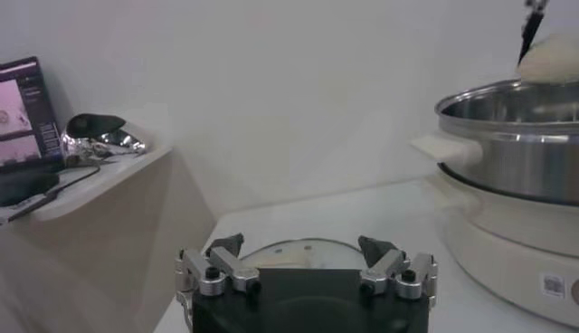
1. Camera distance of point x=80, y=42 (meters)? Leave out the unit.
0.665
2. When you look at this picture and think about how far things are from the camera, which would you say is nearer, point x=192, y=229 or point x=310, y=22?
point x=310, y=22
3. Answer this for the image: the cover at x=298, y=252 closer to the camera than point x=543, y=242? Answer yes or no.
No
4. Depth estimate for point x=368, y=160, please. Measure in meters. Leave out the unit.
0.692
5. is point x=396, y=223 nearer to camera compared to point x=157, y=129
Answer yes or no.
Yes
